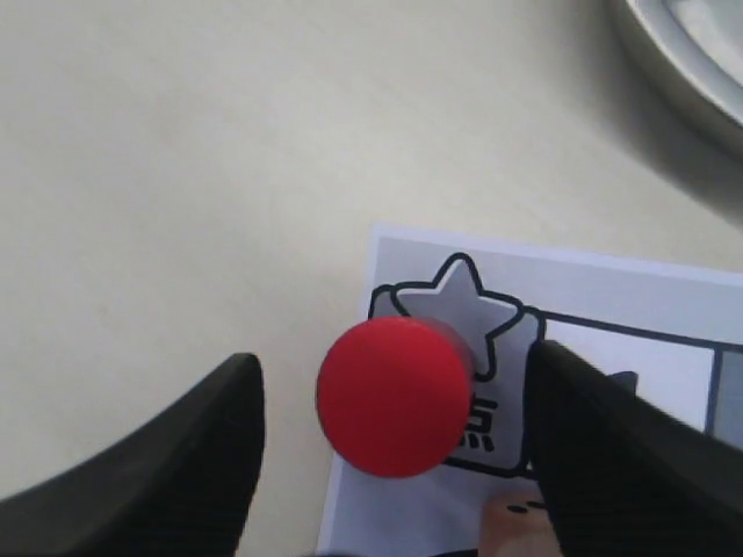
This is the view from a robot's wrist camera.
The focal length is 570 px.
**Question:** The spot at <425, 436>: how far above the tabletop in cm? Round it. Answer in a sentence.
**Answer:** It's 5 cm up.

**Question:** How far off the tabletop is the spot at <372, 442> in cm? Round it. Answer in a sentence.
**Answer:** It's 5 cm up.

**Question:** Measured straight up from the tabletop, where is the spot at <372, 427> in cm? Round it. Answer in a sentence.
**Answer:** Its height is 5 cm.

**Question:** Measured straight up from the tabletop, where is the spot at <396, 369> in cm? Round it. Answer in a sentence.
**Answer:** It's 5 cm up.

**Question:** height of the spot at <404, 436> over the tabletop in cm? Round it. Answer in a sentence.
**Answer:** It's 5 cm up.

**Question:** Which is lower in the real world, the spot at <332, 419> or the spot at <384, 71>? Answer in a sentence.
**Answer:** The spot at <384, 71> is lower.

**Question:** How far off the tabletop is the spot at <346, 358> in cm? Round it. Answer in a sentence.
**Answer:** It's 5 cm up.

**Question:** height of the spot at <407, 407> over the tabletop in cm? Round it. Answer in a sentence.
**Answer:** It's 5 cm up.

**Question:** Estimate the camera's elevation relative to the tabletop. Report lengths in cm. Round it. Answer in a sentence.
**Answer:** The camera is at 18 cm.

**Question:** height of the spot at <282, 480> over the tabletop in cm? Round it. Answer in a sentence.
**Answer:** Its height is 0 cm.

